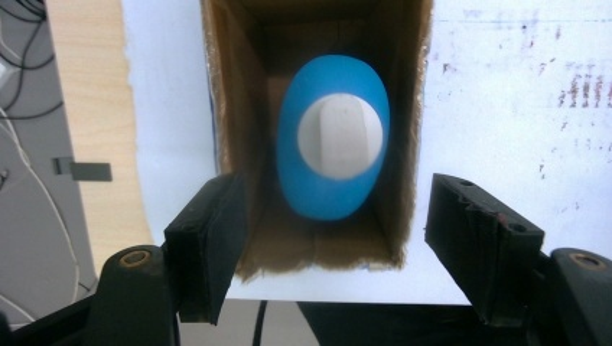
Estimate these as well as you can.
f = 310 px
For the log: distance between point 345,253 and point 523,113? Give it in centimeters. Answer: 25.0 centimeters
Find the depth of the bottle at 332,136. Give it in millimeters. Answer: It's roughly 114 millimeters from the lens.
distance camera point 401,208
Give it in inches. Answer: About 6.3 inches from the camera.
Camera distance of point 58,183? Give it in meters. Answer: That's 1.006 meters.
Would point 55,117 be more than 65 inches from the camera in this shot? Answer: No.
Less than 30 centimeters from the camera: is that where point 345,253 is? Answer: Yes.
